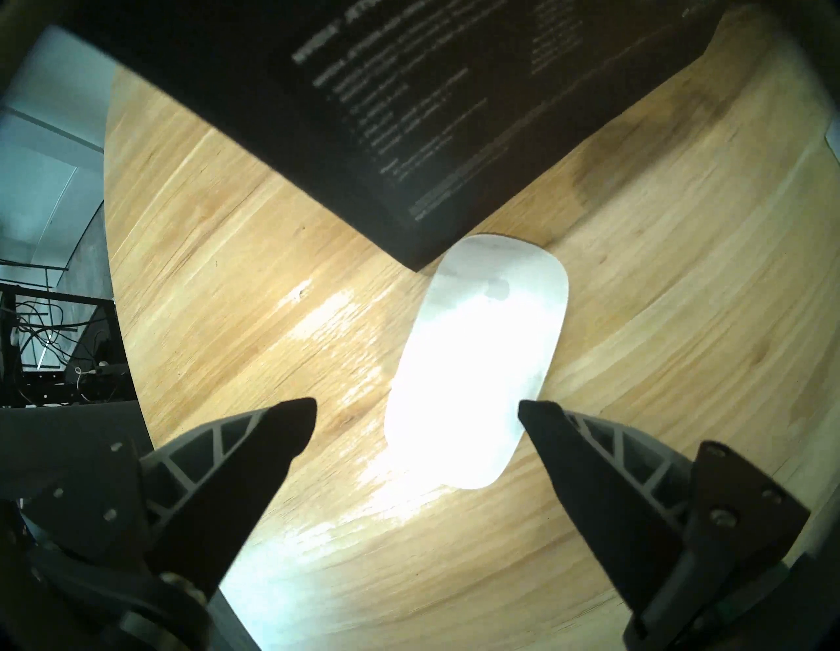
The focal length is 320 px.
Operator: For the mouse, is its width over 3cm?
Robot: yes
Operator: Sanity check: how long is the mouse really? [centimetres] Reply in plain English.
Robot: The longest visible dimension of the mouse is 11.0cm.
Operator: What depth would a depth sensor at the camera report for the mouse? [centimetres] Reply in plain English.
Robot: The camera sees the mouse at a depth of 12.9cm.
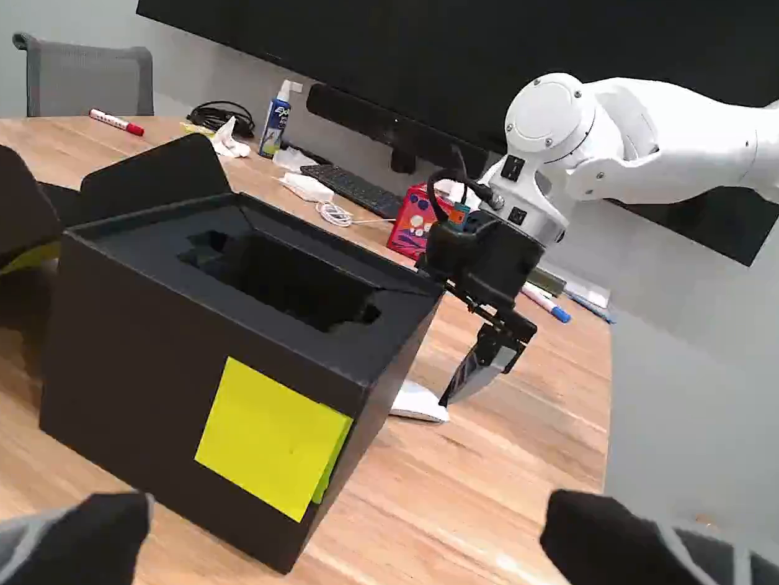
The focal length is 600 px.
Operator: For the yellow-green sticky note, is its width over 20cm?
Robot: no
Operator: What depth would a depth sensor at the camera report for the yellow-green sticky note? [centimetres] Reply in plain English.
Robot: The camera sees the yellow-green sticky note at a depth of 35.0cm.
